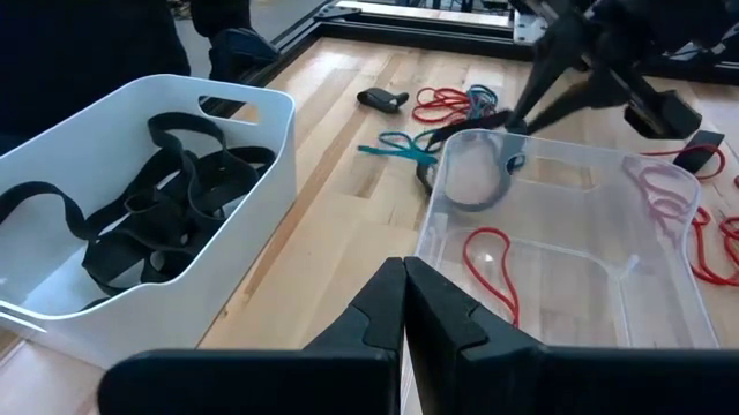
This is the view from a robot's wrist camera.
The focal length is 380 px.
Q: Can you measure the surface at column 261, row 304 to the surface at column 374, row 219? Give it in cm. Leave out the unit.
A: 10.5
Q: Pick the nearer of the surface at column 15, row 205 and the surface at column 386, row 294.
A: surface at column 386, row 294
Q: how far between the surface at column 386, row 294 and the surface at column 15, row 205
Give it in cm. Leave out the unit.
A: 25.4
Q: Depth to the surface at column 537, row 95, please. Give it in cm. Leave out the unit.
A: 29.1
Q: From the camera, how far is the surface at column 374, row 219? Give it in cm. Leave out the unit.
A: 29.2
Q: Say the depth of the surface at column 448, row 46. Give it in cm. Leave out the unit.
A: 52.7
